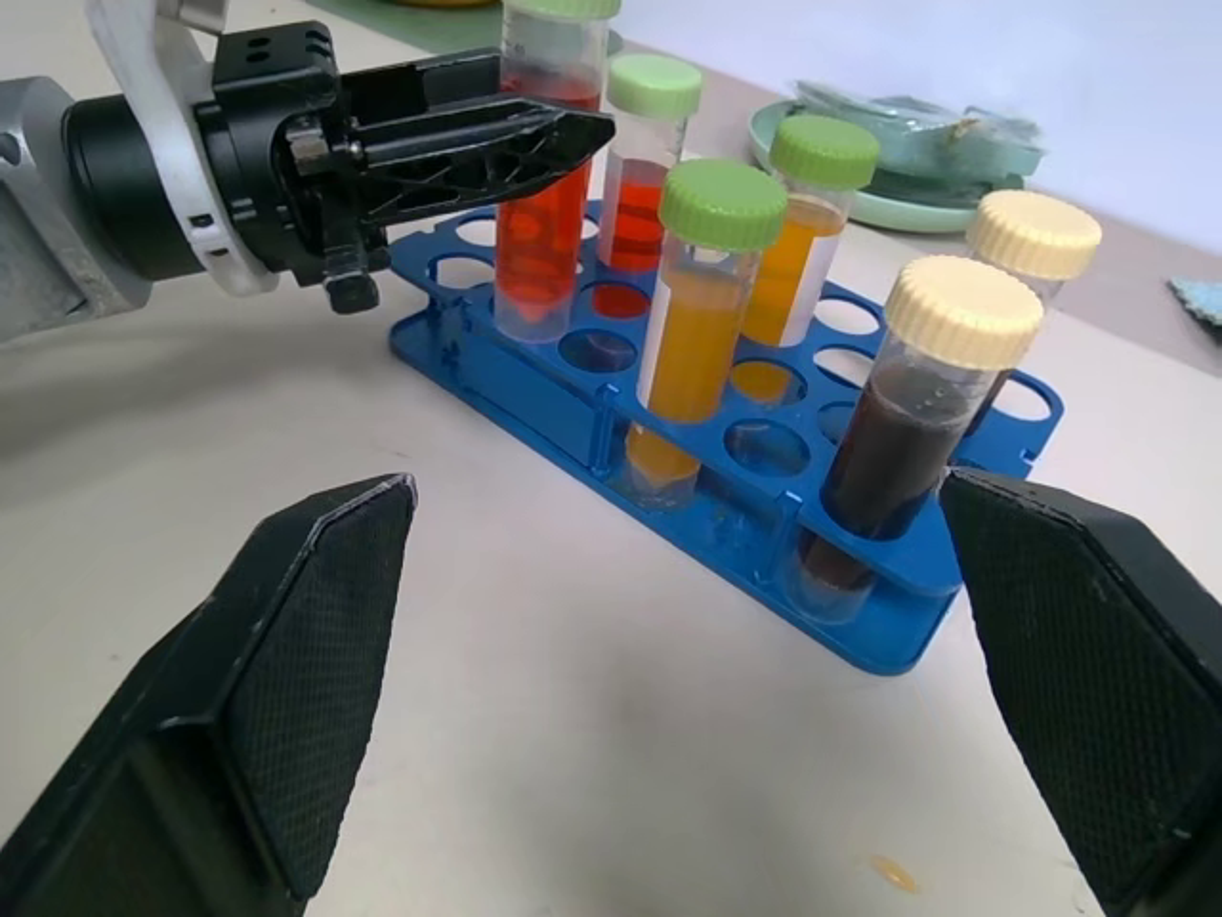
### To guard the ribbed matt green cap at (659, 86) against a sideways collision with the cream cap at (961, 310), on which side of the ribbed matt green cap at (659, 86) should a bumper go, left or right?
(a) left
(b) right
b

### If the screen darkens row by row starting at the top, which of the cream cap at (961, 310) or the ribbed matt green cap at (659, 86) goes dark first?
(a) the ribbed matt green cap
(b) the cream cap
a

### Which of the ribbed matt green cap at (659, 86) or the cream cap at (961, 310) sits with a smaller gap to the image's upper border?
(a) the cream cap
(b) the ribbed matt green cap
b

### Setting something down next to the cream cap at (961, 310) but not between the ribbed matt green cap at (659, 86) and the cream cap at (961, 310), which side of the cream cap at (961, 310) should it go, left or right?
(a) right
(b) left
a

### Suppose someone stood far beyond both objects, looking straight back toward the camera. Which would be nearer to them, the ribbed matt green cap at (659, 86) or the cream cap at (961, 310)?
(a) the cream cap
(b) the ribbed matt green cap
b

